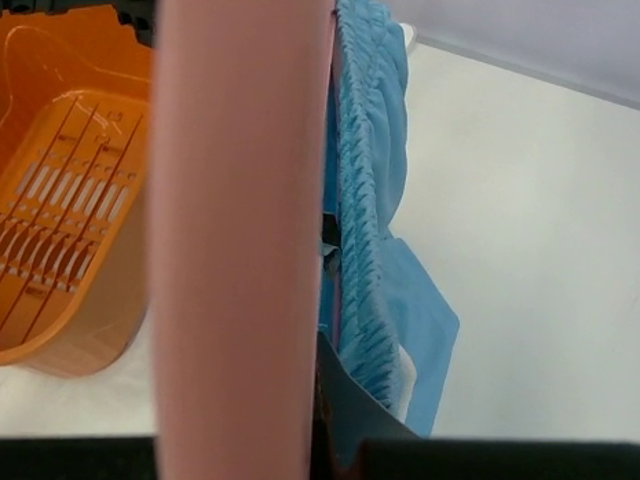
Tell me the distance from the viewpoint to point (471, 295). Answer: 23.0 inches
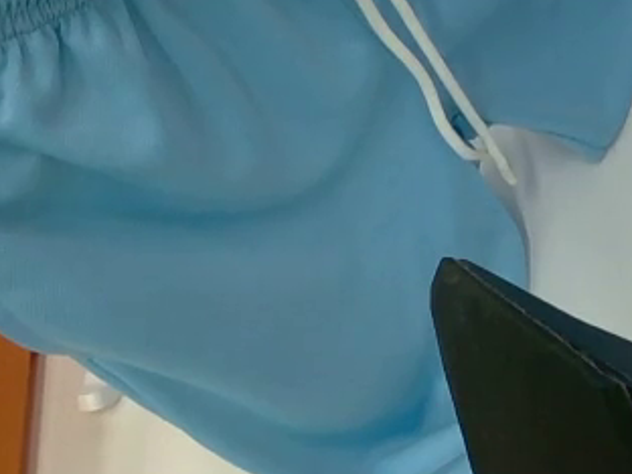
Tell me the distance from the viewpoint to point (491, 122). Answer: 19.0 inches
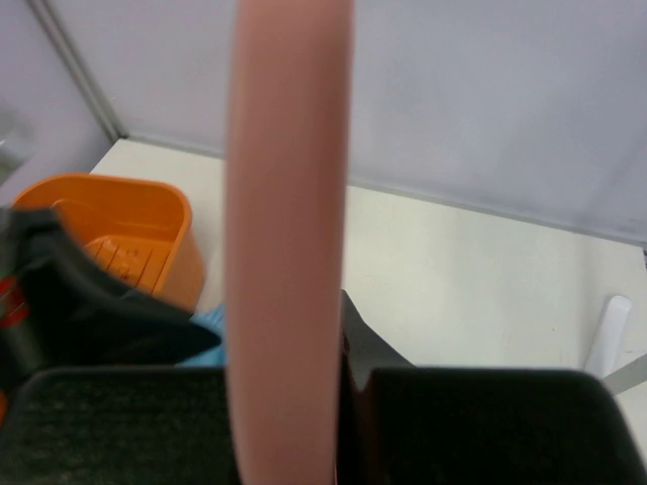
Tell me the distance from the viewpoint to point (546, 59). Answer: 20.7 inches
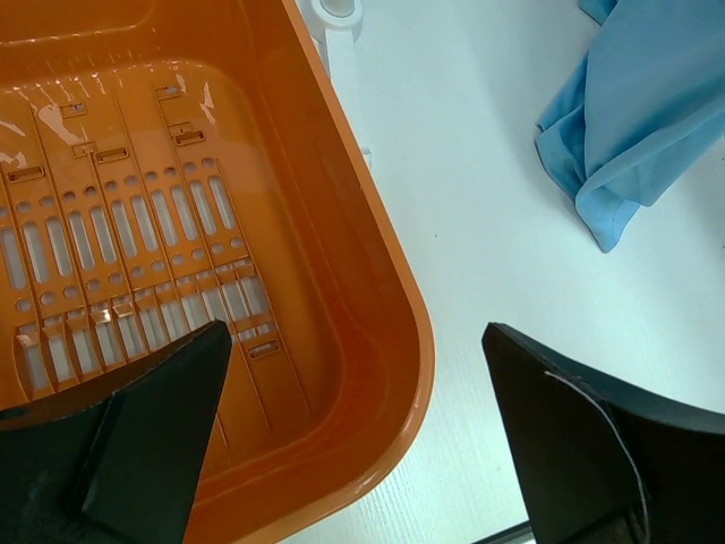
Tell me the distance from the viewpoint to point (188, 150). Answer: 14.8 inches
